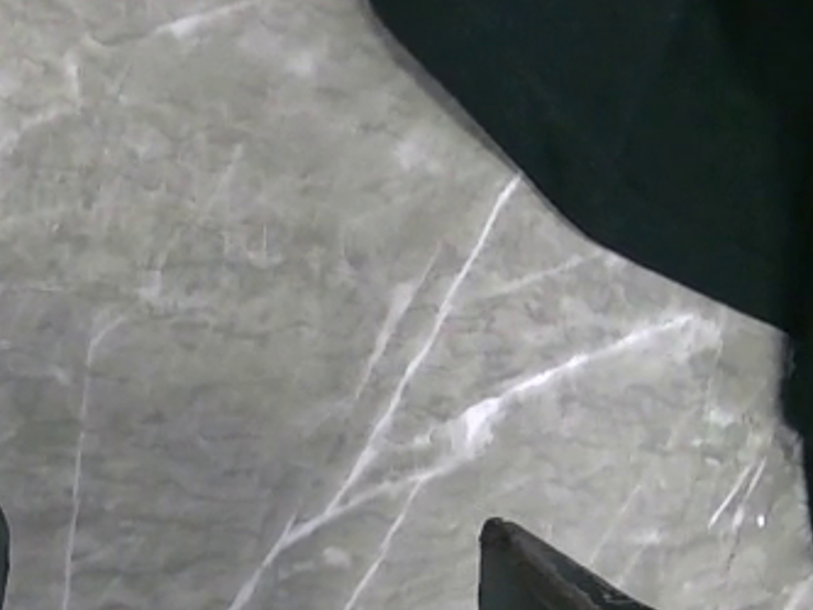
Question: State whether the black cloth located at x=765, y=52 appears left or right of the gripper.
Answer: right

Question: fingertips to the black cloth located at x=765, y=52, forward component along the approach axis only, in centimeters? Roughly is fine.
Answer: 19

